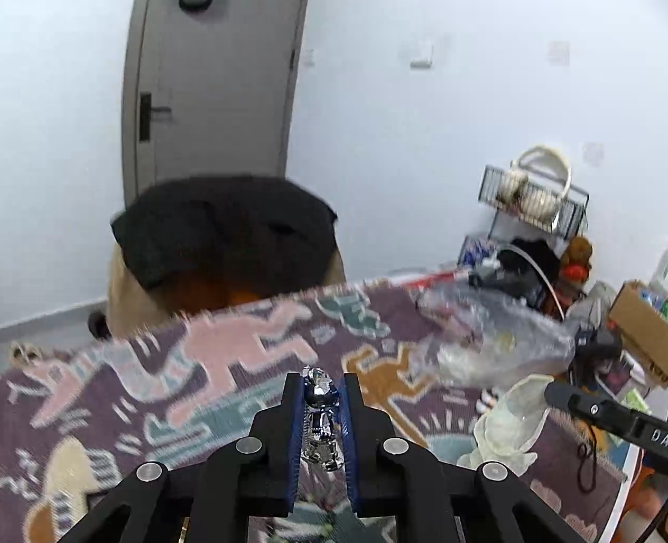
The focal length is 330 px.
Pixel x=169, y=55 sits 110.5 cm from the camera.
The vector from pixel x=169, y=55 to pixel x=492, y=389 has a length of 166.9 cm.
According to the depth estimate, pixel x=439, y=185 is 102.3 cm from the camera.
